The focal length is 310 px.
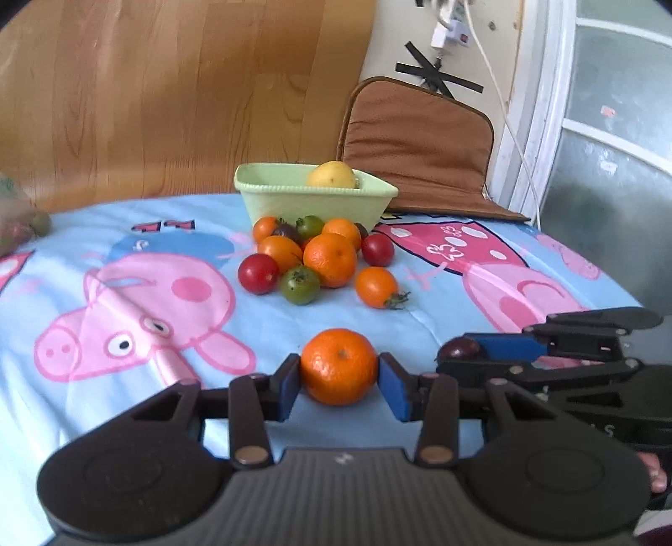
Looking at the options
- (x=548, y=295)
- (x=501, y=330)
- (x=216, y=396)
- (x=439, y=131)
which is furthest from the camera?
(x=439, y=131)

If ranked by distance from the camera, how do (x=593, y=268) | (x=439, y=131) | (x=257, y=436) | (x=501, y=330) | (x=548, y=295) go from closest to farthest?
(x=257, y=436)
(x=501, y=330)
(x=548, y=295)
(x=593, y=268)
(x=439, y=131)

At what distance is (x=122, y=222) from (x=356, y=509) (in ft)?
1.285

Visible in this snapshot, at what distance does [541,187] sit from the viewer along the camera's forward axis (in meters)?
0.583

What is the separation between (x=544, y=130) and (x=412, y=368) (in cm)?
69.3

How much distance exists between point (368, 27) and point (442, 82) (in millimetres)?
201

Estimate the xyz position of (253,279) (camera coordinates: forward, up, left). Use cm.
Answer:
(21.0, 0.6, 6.2)

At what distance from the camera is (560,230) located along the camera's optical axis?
0.575 metres

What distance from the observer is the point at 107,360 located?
0.142 meters

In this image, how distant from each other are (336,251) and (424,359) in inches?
3.90

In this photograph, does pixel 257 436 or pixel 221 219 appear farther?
pixel 221 219

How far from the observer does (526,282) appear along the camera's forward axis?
302 millimetres

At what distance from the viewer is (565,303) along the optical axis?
0.278m

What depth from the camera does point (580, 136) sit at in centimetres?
45.9

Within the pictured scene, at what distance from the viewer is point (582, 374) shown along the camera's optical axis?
0.104 metres

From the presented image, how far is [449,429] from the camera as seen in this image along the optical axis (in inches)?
2.61

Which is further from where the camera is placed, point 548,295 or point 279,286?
point 548,295

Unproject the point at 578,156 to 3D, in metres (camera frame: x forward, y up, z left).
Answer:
(0.480, 0.280, -0.498)

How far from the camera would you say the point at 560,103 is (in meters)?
0.470

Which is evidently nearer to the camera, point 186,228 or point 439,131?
point 186,228

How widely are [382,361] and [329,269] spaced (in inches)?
3.95

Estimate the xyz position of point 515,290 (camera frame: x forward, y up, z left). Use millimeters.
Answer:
(280, -1, -172)

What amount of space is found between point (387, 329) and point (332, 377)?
7.8cm
